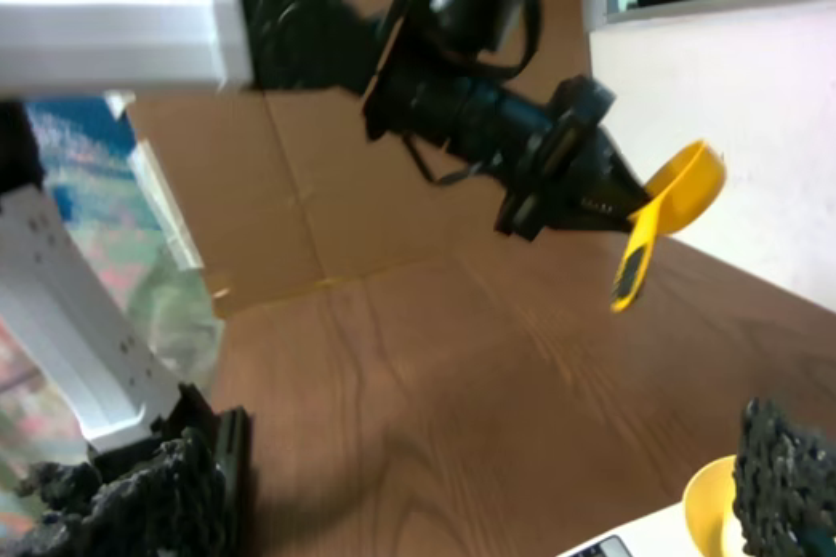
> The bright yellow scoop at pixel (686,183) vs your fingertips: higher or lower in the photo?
In the photo, the bright yellow scoop at pixel (686,183) appears higher than the fingertips.
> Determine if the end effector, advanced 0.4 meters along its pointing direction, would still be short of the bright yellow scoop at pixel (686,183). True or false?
False
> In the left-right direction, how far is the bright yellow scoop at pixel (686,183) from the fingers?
About 12.6 centimeters right.
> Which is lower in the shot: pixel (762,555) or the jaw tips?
Pixel (762,555) is lower in the shot.
